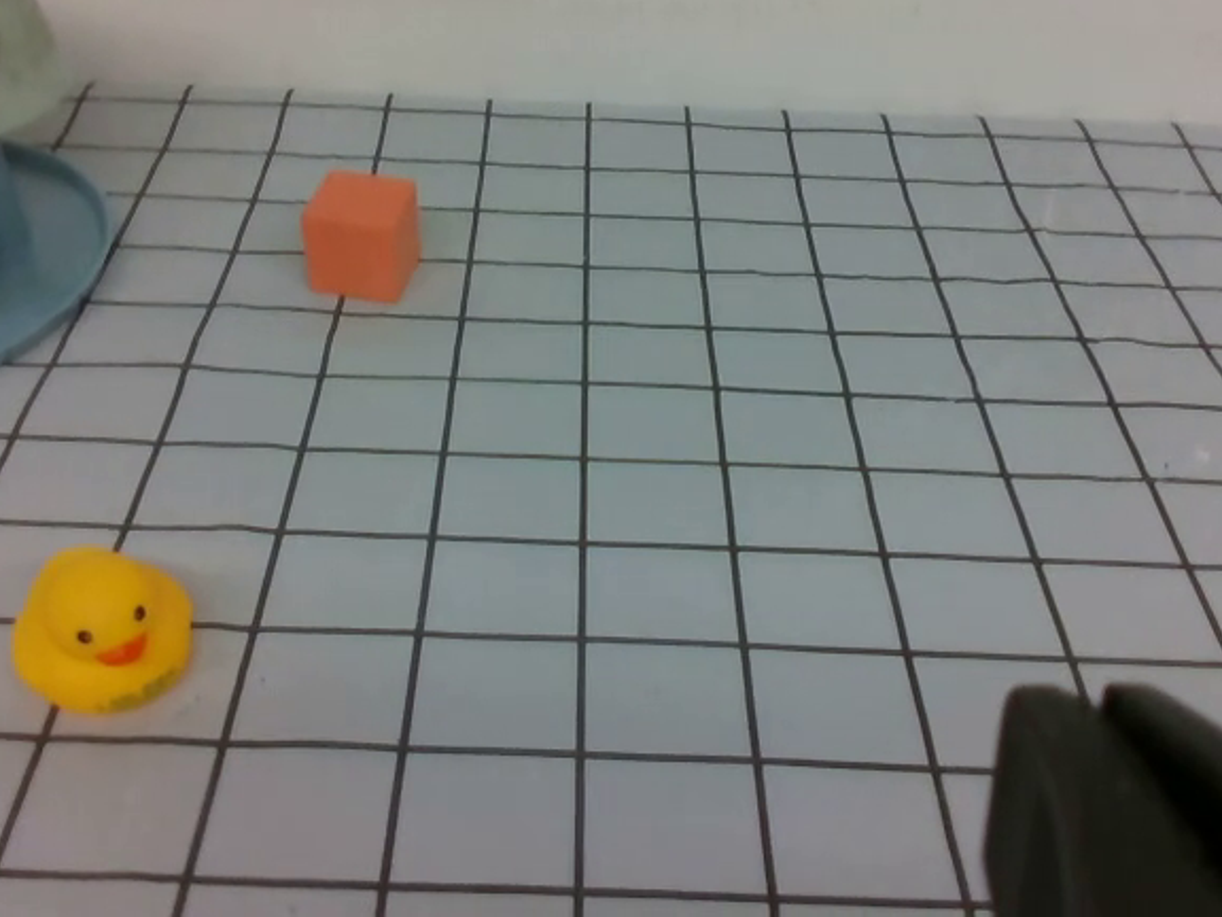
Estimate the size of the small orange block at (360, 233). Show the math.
Physical span ≈ 4.5 cm
Edge pixels: (352, 295), (369, 175)
Span in the image = √((369 - 352)² + (295 - 175)²) = 121 px
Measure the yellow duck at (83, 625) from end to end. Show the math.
Physical span ≈ 4.4 cm
Edge pixels: (29, 598), (181, 674)
Span in the image = √((181 - 29)² + (674 - 598)²) = 170 px
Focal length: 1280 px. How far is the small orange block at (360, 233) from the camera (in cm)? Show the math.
Distance = focal length · physical span / span in the image = 1280 · 4.5 / 121 = 47.6 cm
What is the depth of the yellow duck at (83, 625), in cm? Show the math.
Distance = focal length · physical span / span in the image = 1280 · 4.4 / 170 = 33.1 cm
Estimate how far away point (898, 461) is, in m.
0.433
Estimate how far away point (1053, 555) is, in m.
0.407
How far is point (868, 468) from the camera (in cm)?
43.0
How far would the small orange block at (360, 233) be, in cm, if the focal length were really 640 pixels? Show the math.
Distance = focal length · physical span / span in the image = 640 · 4.5 / 121 = 23.8 cm
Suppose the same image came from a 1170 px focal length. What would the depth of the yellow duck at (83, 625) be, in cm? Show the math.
Distance = focal length · physical span / span in the image = 1170 · 4.4 / 170 = 30.3 cm
